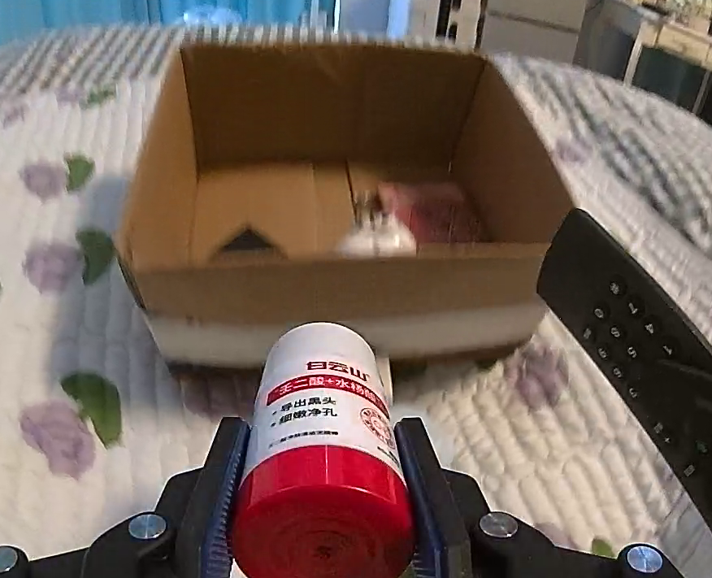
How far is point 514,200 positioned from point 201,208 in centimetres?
21.1

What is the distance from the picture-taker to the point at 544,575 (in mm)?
61

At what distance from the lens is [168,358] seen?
243mm

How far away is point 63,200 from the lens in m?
0.31

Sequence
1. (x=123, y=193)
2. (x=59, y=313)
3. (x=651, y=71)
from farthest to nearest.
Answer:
(x=651, y=71) → (x=123, y=193) → (x=59, y=313)

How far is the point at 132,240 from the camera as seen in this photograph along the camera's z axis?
193 mm

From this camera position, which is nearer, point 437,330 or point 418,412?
point 437,330

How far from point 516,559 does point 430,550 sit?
1.4cm

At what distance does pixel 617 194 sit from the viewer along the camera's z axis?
37.9 centimetres

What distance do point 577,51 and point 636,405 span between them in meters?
2.18

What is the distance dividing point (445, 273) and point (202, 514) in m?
0.16

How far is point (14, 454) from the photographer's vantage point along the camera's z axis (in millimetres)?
176

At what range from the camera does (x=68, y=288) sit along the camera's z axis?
0.871 feet

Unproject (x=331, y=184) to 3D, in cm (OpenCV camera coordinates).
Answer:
(-1.8, -7.7, 36.4)

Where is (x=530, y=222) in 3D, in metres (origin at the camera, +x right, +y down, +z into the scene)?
(0.103, -0.039, 0.280)

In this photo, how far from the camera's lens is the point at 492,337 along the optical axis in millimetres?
270

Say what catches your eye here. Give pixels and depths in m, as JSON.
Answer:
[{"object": "remote", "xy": [640, 343], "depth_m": 0.144}, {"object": "open cardboard box", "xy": [339, 286], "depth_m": 0.206}, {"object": "red cap", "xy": [323, 521], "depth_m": 0.073}, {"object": "dressing table", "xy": [705, 26], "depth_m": 1.525}, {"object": "red packet", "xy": [440, 213], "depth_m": 0.344}]

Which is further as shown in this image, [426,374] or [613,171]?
[613,171]
